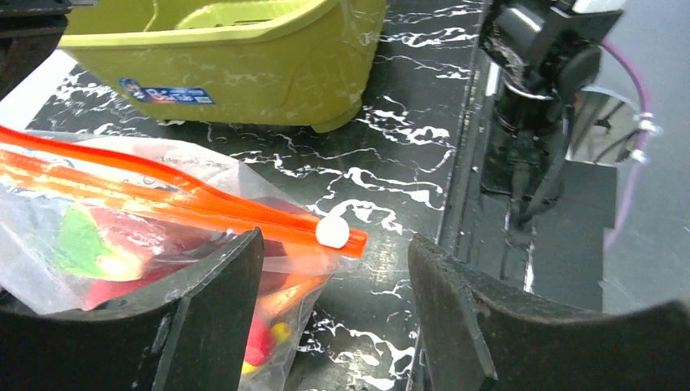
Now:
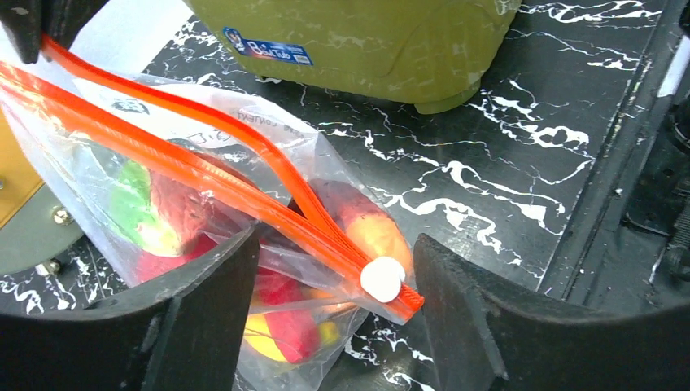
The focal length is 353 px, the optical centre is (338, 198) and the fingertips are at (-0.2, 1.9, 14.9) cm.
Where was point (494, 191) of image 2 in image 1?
[388, 185]
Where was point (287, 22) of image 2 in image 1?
[181, 66]
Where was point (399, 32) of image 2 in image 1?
[286, 67]
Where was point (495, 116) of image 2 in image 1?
[378, 125]
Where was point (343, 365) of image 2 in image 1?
[300, 364]
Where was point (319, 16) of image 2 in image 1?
[211, 58]
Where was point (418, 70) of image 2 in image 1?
[309, 97]
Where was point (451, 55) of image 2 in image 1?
[333, 82]
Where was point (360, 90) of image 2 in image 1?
[262, 120]
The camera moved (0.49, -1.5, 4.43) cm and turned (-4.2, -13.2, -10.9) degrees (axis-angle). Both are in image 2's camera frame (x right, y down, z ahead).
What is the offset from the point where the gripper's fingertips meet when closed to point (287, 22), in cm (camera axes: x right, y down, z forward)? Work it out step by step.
In image 1: (181, 66)
Lens distortion: small, but the point shifts too little to triangulate reliably
Depth by eye ~ 31.7 cm
Right of the camera ~ -4.6 cm
Down from the camera ~ -16.0 cm
From the fingertips = (right, down, depth) - fingertips = (-4.6, -16.0, 31.7) - (-0.2, 1.9, 14.9) = (-4.4, -17.9, 16.8) cm
If I closed now, would that point be between the fingertips? no
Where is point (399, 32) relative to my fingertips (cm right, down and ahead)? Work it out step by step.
In image 1: (286, 67)
Lens distortion: small
With the camera's turn undone = (286, 67) rotated by (4.2, 13.2, 10.9) degrees = (396, 37)
Parallax in y = 37 - 32 = 5 px, too small to triangulate
Depth by eye ~ 27.2 cm
Right of the camera = (x - centre x) * depth / focal length = (399 - 338) * 27.2 / 353 = 4.7 cm
Down from the camera = (y - centre y) * depth / focal length = (32 - 198) * 27.2 / 353 = -12.8 cm
From the fingertips = (right, down, depth) - fingertips = (4.7, -12.8, 27.2) - (-0.2, 1.9, 14.9) = (4.9, -14.7, 12.3) cm
If I closed now, would that point be between the fingertips? no
